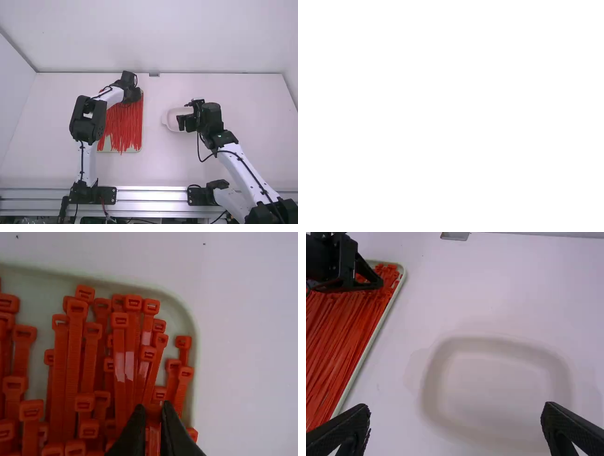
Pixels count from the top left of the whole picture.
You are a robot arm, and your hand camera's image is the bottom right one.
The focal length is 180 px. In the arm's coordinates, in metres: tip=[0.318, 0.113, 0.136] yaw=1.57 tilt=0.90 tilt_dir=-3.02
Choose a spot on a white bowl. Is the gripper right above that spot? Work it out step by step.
White bowl: at (492, 381)
Where the gripper would land: (476, 424)
Offset right in the picture ≈ 0.026 m
Offset up in the picture ≈ 0.056 m
Picture right, in the arm's axes = (cos(yaw), sin(yaw)) = (cos(1.57), sin(1.57)) = (0.001, 1.000)
Picture up, in the arm's axes = (-sin(yaw), cos(yaw)) = (-1.000, 0.001)
Move = offset right × picture right + offset up × picture up = 0.026 × (0.001, 1.000) + 0.056 × (-1.000, 0.001) = (-0.056, 0.026) m
New position = tip + move = (0.318, 0.113) + (-0.056, 0.026) = (0.262, 0.139) m
Distance to move = √((-0.056)² + 0.026²) = 0.062 m
Lined up (within 0.02 m)? 0.062 ≥ 0.02, so no
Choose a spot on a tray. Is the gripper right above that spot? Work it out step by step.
Tray: at (376, 337)
Where the gripper would land: (476, 424)
Offset right in the picture ≈ -0.172 m
Offset up in the picture ≈ 0.146 m
Picture right, in the arm's axes = (cos(yaw), sin(yaw)) = (cos(1.57), sin(1.57)) = (0.001, 1.000)
Picture up, in the arm's axes = (-sin(yaw), cos(yaw)) = (-1.000, 0.001)
Move = offset right × picture right + offset up × picture up = -0.172 × (0.001, 1.000) + 0.146 × (-1.000, 0.001) = (-0.146, -0.172) m
New position = tip + move = (0.318, 0.113) + (-0.146, -0.172) = (0.172, -0.059) m
Distance to move = √((-0.146)² + (-0.172)²) = 0.226 m
Lined up (within 0.02 m)? 0.226 ≥ 0.02, so no
